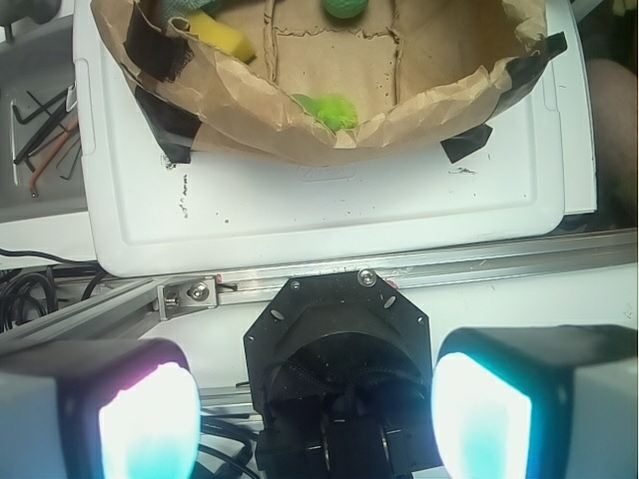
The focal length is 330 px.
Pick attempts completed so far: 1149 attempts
Estimate depth: the spot at (173, 301). Measure in m.

~0.264 m

how far the spot at (182, 327) from the tray at (329, 205)
Measure in m.

~0.161 m

The spot at (270, 38) is how far from the camera? Measure in m.

~0.269 m

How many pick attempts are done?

1149 pick attempts have been completed.

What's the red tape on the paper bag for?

The tape is black, not red.

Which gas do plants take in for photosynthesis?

Carbon dioxide

what depth is the rail at (399, 269) at
Measure in m.

~0.273 m

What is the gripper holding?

The gripper isn't holding anything.

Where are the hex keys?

The hex keys are in the gray tray on the left.

